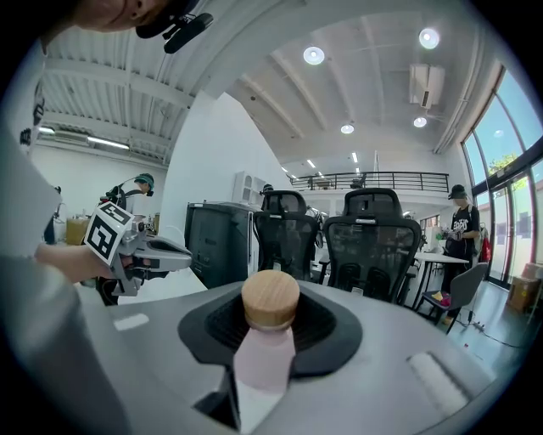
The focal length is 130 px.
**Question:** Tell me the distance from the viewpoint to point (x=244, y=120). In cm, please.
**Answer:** 251.8 cm

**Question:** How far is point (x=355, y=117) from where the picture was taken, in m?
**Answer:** 3.687 m

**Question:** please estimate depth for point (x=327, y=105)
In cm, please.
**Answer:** 364.2 cm

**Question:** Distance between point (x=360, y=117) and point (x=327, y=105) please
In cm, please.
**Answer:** 135.8 cm

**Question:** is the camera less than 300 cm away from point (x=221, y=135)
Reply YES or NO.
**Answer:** YES

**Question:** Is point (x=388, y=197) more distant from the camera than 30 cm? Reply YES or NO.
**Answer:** YES

